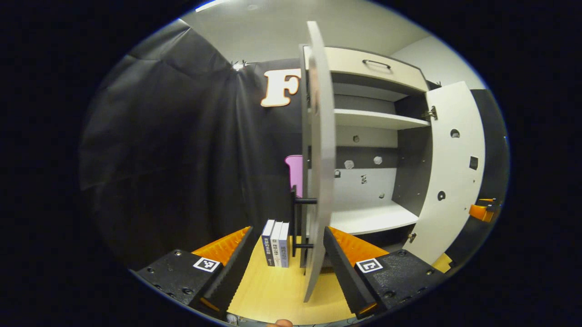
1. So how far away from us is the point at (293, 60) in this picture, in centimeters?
It's 70.5 cm away.
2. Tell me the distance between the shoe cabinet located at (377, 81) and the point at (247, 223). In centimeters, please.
110.4 cm or so.
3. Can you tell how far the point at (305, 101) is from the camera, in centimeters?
About 35.3 cm.
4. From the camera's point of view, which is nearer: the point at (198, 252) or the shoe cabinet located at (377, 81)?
The point at (198, 252) is the nearer one.
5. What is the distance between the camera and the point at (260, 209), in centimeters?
It's roughly 87.7 cm from the lens.
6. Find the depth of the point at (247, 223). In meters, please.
0.873 m, roughly.
